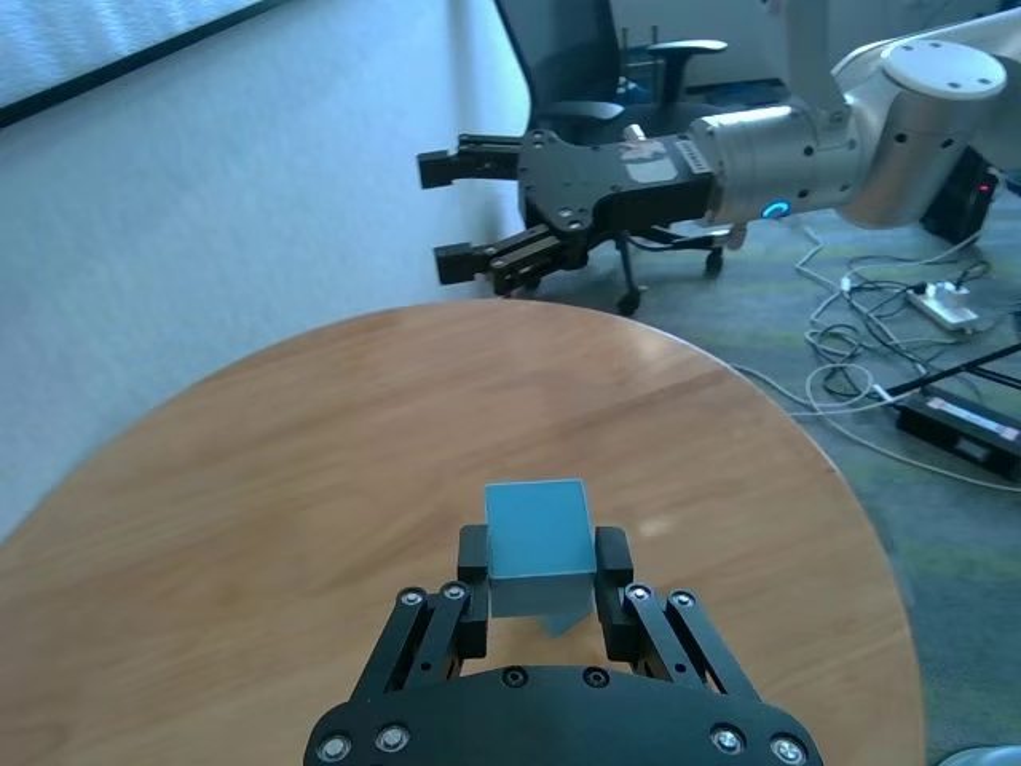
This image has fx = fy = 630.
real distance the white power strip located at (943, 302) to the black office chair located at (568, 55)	120.0 cm.
